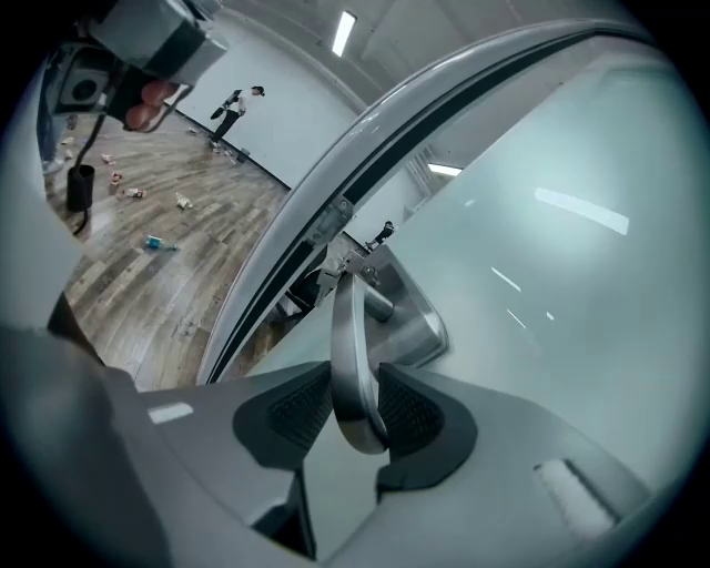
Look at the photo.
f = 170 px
In this picture, how far from the camera is pixel <296, 170>, in feet?
=> 10.2
Give me the range from the camera to pixel <293, 176>. I need it in feet.
=> 10.4
How far is pixel <435, 345> located from pixel <227, 233>, in feet?
=> 5.9
Is pixel <307, 163> nearer the camera than pixel <358, 201> is? Reply YES or NO.
=> NO.
What's the as-the-crow-flies distance from pixel <307, 163> to pixel <358, 201>, in feet?
=> 13.1
Along the viewing direction, how far away is pixel <344, 189>, in feet?
=> 0.6
please estimate depth for pixel <435, 345>
I need it in feet.
=> 0.4
